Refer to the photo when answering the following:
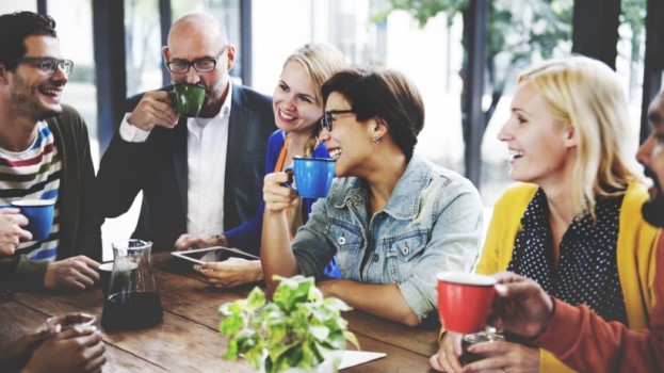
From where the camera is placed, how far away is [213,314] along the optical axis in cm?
167

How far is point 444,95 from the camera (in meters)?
4.38

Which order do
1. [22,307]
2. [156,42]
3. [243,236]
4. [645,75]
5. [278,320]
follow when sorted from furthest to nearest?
[156,42], [645,75], [243,236], [22,307], [278,320]

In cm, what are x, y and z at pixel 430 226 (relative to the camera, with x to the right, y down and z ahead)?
(26, 11, 177)

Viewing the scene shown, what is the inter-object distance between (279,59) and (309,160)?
399 centimetres

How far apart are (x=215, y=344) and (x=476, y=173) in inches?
115

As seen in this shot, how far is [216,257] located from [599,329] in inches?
48.9

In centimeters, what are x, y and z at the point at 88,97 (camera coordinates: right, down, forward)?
(-199, -73, 543)

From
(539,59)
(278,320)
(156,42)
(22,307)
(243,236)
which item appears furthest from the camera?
(156,42)

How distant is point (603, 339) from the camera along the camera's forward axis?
1.23m

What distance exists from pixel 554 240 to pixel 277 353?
0.84 metres

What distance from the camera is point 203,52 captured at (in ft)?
8.68

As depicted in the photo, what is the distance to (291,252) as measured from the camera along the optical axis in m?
1.90

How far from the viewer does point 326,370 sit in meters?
1.14

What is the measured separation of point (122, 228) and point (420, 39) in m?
2.80

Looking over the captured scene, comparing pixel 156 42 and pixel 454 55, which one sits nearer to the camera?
pixel 454 55

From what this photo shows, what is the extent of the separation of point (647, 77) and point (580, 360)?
2.17 meters

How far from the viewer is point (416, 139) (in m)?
1.96

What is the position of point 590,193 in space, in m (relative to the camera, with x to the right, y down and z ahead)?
(0.58, 0.02, 1.48)

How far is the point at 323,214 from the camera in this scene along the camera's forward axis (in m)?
2.02

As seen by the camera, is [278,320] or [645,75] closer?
[278,320]

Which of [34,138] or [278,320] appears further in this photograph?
[34,138]

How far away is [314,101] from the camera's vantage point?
2361 millimetres
